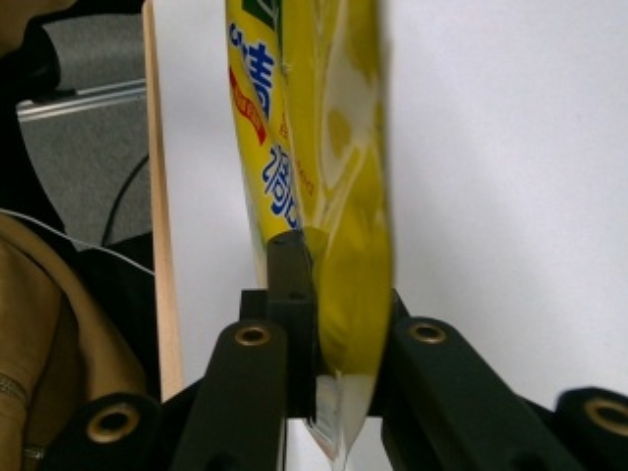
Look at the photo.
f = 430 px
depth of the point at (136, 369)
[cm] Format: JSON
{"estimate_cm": 27.9}

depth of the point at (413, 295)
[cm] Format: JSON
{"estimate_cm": 24.9}

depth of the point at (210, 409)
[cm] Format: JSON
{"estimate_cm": 5.5}

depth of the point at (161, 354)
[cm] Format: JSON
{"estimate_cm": 24.2}

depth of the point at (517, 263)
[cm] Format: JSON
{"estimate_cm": 25.7}

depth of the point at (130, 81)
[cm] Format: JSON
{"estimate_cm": 128.1}

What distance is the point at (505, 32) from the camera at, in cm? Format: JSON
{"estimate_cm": 35.0}

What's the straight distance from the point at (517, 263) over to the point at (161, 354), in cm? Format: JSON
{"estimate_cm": 21.3}

